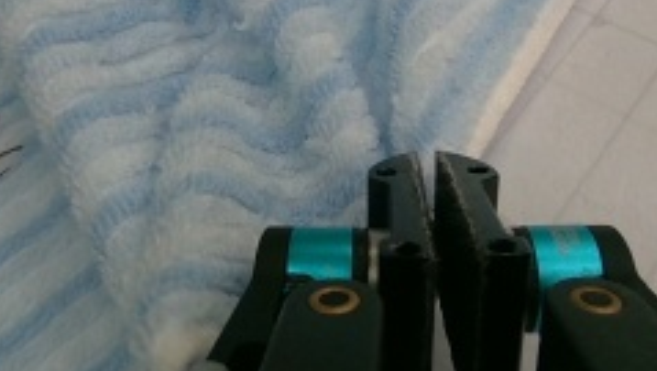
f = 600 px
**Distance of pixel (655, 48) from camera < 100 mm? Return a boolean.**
False

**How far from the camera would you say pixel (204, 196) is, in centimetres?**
10.8 cm.

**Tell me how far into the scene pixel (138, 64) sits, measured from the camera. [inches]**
5.8 in.

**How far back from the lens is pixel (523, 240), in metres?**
0.074 m.

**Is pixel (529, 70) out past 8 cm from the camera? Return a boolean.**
True

